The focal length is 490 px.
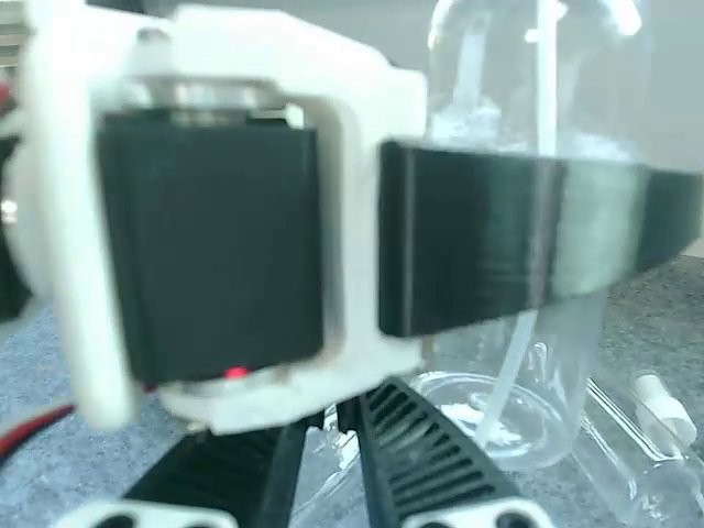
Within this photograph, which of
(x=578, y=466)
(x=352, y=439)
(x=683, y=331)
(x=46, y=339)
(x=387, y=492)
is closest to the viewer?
(x=387, y=492)

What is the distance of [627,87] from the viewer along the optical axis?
36.9 cm

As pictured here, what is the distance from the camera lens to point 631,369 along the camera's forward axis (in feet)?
0.970

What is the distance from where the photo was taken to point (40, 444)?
28.7 centimetres

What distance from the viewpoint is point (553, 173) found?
64mm

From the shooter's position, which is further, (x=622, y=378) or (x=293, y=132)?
(x=622, y=378)

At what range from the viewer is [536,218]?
6.4 cm

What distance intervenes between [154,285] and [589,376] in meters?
0.293

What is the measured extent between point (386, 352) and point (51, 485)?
0.280 metres

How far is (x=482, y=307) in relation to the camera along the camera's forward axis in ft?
0.209

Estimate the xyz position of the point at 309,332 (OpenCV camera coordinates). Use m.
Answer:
(-0.007, 0.008, 0.060)

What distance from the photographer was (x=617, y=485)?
23.1 cm

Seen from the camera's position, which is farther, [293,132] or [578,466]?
[578,466]

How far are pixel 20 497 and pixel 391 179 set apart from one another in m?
0.299

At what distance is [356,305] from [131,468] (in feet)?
0.861

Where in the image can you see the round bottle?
(517, 100)

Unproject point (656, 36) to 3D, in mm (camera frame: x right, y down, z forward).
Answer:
(205, -160, 348)

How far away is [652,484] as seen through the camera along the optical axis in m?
0.229
